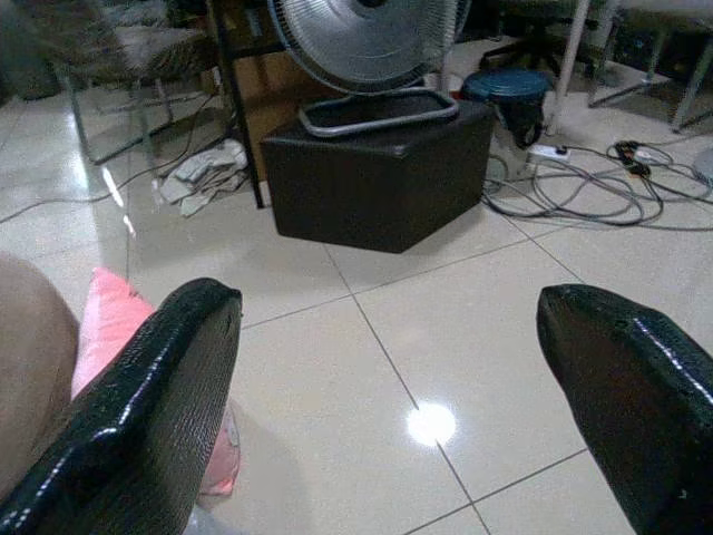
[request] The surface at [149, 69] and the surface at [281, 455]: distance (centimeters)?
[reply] Approximately 123.5 cm
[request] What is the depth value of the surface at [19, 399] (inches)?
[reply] Approximately 19.6 in
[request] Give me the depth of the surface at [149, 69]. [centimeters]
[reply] Approximately 140.0 cm
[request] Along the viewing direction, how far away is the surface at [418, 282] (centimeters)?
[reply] Approximately 107.2 cm
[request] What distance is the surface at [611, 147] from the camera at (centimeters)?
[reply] Approximately 147.0 cm
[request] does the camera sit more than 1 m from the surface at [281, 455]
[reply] No
